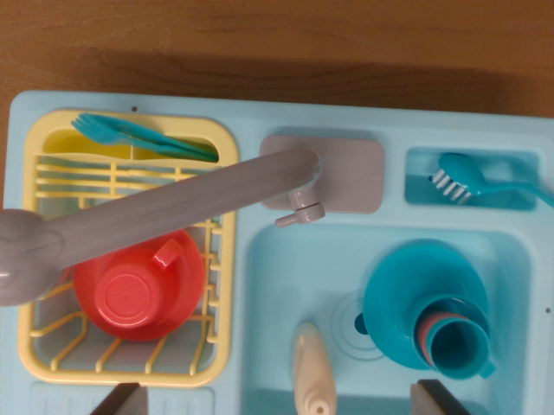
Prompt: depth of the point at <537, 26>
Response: Approximately 47.3 cm

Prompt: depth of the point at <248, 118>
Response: Approximately 37.1 cm

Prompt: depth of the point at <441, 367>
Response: Approximately 37.8 cm

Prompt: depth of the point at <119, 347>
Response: Approximately 40.4 cm

